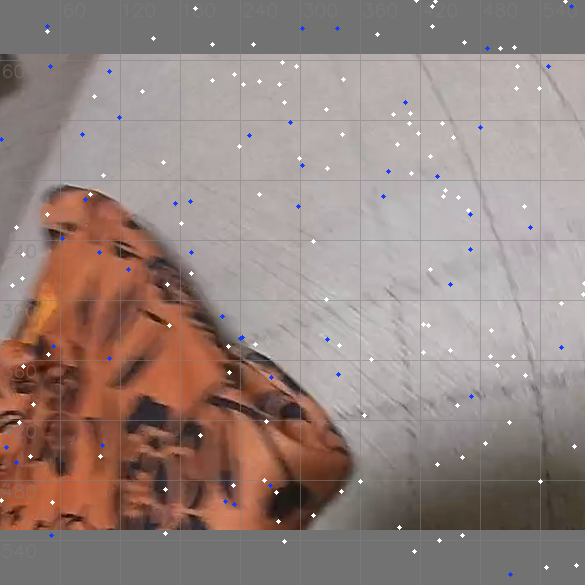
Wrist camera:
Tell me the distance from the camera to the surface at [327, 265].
0.17 m.
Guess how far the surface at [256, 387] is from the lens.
0.14 m.
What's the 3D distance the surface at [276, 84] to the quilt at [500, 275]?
0.15 m.
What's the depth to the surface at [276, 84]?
0.23 m.
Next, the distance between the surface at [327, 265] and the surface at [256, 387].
0.05 m.
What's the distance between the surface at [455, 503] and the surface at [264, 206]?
0.13 m.
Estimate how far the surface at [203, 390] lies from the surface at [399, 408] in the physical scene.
0.06 m.
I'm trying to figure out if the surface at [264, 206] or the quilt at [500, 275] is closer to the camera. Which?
The quilt at [500, 275].
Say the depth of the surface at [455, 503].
0.11 m.
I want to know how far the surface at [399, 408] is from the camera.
0.13 m.
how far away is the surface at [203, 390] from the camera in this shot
0.14 m.
